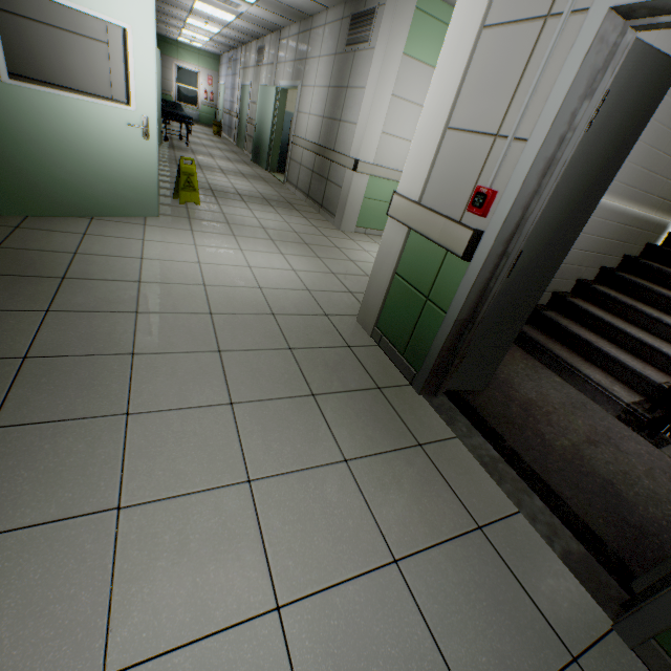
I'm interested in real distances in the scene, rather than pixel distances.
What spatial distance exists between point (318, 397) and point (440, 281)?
111 centimetres

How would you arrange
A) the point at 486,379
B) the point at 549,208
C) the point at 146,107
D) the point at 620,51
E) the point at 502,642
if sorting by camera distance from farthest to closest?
the point at 146,107
the point at 486,379
the point at 549,208
the point at 620,51
the point at 502,642

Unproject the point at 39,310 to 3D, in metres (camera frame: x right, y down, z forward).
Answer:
(-1.90, -0.16, 2.16)

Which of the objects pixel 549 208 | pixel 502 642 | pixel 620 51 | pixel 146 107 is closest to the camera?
pixel 502 642

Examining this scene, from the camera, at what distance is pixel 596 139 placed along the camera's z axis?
1.71 m

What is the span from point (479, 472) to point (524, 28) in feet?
7.66

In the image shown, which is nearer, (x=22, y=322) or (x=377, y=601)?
(x=377, y=601)

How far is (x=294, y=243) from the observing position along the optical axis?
465 cm

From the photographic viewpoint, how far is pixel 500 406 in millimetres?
2525

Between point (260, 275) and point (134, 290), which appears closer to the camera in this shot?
point (134, 290)

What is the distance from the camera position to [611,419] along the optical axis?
275 centimetres

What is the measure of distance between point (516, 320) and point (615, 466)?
1182 mm

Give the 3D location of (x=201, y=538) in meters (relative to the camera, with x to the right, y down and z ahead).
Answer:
(-0.51, 0.77, 1.28)

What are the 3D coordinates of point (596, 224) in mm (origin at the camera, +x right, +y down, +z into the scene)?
(2654, -1127, 3418)

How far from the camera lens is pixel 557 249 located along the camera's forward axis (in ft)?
6.66

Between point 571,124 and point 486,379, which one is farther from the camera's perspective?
point 486,379

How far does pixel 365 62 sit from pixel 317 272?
12.2 ft

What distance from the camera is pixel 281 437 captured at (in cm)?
178

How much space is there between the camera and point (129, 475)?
1.41 m

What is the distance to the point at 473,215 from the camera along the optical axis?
198 centimetres

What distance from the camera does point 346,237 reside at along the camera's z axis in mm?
5648

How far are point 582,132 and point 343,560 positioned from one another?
2.26 metres

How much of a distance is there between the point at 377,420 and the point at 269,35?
39.1 feet
